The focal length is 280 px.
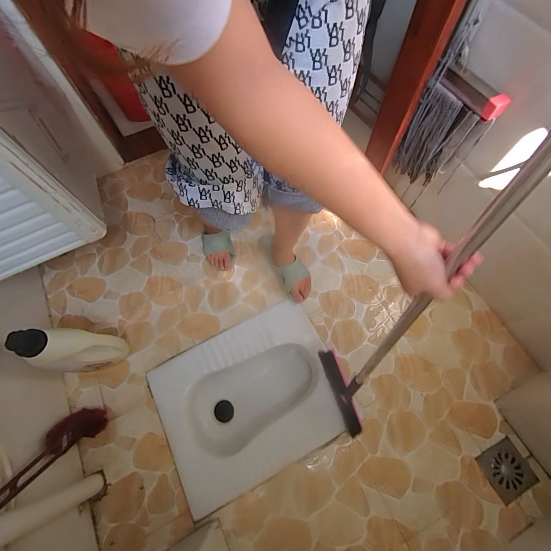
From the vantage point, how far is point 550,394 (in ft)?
2.341

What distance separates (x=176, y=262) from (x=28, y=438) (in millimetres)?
580

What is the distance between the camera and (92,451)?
0.756 meters

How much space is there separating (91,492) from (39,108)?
0.890 metres

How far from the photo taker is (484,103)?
613 millimetres

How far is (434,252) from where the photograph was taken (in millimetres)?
303

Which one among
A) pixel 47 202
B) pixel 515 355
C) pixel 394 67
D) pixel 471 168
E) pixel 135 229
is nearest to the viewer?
pixel 47 202

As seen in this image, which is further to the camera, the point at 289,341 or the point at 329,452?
the point at 289,341

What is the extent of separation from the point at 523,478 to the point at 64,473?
46.30 inches

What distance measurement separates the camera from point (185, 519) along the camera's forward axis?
0.703 m

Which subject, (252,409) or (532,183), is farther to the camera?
(252,409)

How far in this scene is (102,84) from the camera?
1.068 meters

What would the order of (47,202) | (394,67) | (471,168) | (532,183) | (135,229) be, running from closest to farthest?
(532,183) → (47,202) → (394,67) → (471,168) → (135,229)

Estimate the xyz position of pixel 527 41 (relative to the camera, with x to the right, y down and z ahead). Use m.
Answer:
(0.488, -0.452, 0.540)

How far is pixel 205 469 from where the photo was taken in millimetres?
745

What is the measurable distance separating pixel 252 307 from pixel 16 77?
739 mm

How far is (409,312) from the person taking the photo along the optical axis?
1.295 ft

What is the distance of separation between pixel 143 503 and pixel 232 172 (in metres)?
0.832

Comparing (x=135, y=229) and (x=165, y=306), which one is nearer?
(x=165, y=306)

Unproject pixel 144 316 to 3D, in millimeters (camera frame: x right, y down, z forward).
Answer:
(-425, 134, 904)

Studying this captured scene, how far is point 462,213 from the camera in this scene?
2.674ft

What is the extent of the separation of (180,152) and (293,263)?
533 millimetres

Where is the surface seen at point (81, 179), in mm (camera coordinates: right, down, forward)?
(-416, -206, 598)
